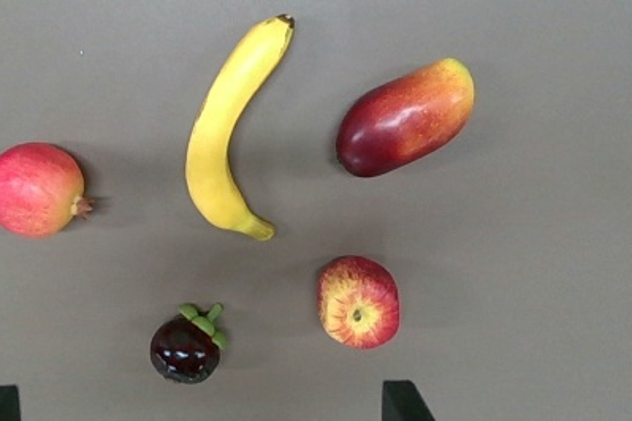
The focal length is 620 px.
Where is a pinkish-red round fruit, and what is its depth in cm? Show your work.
Pixel: (35, 187)
Endpoints: (28, 142), (41, 237)
Size in pixels = sqrt((41 - 28)^2 + (237 - 142)^2) = 96 px
Physical size: about 7.6 cm
Depth = focal length * physical size / size in pixels = 620 * 7.6 / 96 = 49.1 cm
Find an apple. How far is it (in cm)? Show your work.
Pixel: (358, 303)
Endpoints: (358, 257), (358, 348)
Size in pixels = 348 - 257 = 91 px
Physical size: about 7.5 cm
Depth = focal length * physical size / size in pixels = 620 * 7.5 / 91 = 51.1 cm
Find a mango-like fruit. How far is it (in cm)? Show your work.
Pixel: (406, 114)
Endpoints: (338, 153), (474, 85)
Size in pixels = sqrt((474 - 338)^2 + (153 - 85)^2) = 152 px
Physical size: about 11.6 cm
Depth = focal length * physical size / size in pixels = 620 * 11.6 / 152 = 47.3 cm
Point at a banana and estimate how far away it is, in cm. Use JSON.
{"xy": [225, 127], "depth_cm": 49.1}
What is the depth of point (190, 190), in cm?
50.9
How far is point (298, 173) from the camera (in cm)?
53.4
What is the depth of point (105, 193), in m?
0.55
